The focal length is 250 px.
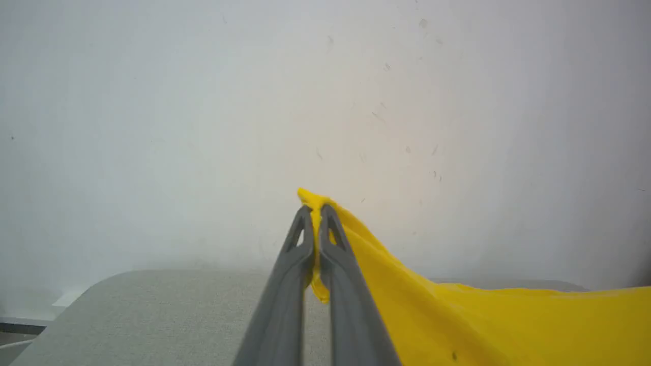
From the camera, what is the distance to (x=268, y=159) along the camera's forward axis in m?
0.553

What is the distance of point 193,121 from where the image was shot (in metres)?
0.513

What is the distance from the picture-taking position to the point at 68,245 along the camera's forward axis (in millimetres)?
579

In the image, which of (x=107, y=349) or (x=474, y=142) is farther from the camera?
(x=474, y=142)

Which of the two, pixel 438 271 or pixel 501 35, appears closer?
pixel 501 35

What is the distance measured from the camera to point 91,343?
317 millimetres

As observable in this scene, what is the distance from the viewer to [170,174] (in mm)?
545

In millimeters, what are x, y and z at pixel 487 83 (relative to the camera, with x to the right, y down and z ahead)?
(353, -198, 539)

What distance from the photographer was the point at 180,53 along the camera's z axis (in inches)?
18.58

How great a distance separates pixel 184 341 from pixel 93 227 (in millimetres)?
434

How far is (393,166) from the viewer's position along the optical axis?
58.2 cm

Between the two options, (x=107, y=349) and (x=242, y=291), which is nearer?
(x=107, y=349)

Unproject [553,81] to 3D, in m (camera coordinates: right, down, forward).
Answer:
(0.515, -0.212, 0.550)

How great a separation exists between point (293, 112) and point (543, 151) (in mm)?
609

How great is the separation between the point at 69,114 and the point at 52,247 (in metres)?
0.342

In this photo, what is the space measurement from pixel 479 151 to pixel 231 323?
61.0 cm

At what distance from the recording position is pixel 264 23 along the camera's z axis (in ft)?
1.550
